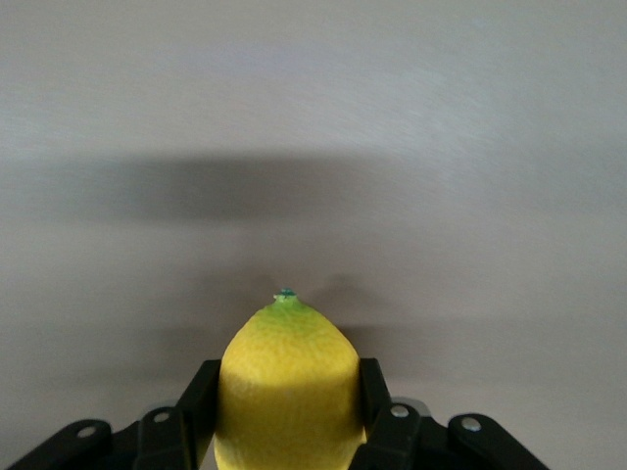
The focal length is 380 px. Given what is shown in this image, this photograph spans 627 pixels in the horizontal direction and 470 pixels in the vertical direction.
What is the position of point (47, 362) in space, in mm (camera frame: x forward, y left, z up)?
(187, 134, -63)

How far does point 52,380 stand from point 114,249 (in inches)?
3.07

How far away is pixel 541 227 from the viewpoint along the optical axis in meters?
0.17

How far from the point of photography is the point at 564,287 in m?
0.17

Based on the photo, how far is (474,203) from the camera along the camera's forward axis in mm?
166

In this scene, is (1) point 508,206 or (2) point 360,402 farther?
(1) point 508,206

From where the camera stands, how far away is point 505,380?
18.0 centimetres

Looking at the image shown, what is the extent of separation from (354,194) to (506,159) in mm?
67

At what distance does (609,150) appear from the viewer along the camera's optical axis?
0.16 metres

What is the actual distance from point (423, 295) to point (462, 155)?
64 mm

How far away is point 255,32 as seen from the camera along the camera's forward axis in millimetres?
156

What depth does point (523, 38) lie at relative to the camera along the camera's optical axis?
0.15 meters

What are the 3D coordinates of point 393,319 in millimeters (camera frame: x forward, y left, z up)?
(177, -36, -39)

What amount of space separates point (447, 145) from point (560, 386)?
0.13 metres

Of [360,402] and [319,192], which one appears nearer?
[360,402]

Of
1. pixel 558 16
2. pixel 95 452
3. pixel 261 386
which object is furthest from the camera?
pixel 558 16

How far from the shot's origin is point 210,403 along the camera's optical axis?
0.14 m

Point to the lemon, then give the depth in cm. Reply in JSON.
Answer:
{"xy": [286, 376], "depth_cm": 12.7}
